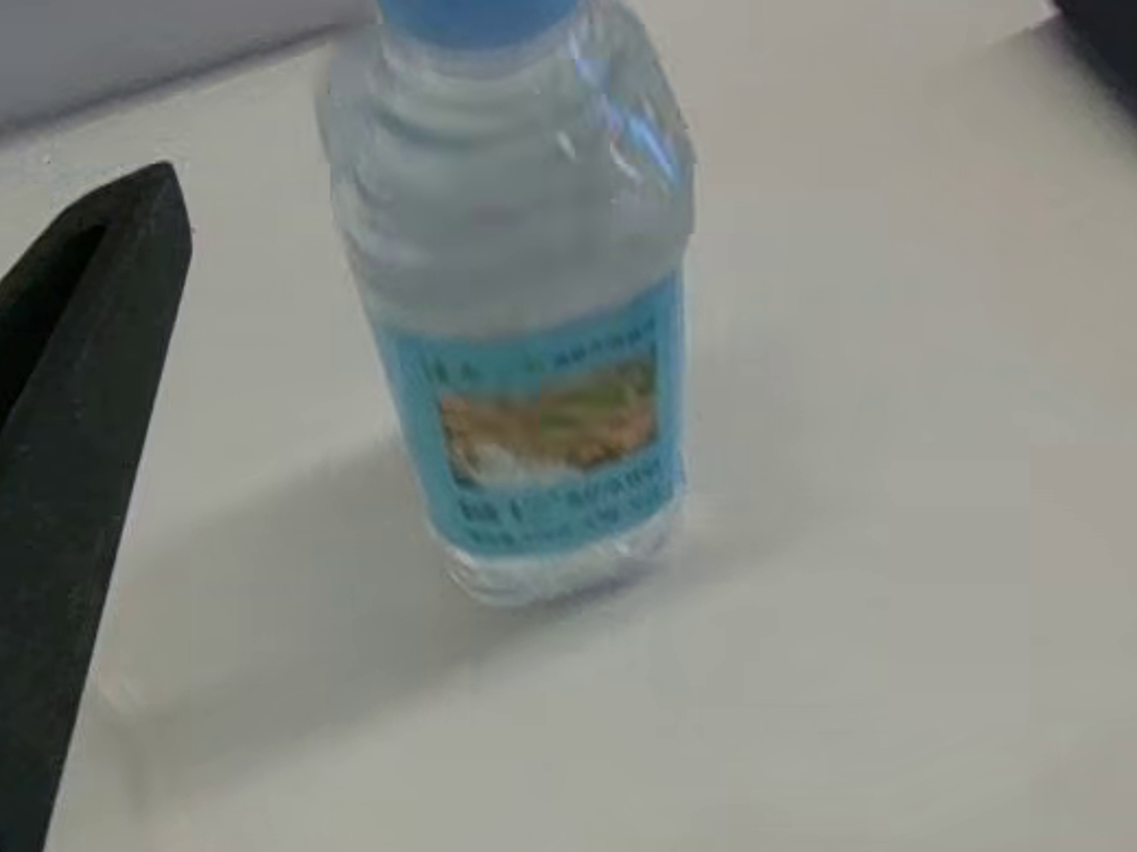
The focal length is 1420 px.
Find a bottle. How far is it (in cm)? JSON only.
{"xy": [497, 112], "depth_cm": 21.1}
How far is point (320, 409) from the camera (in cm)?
35.4
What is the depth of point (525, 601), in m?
0.32
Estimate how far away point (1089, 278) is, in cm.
37.4
